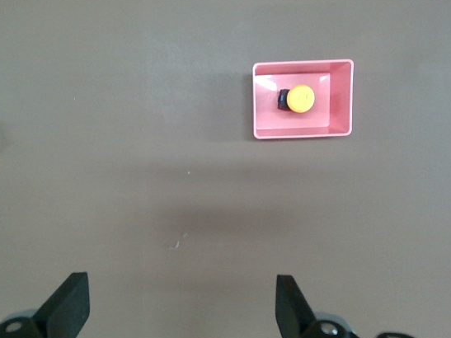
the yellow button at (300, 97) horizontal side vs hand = Right
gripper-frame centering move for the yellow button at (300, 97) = Right 146 millimetres, up 124 millimetres
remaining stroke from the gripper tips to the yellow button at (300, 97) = 301 millimetres
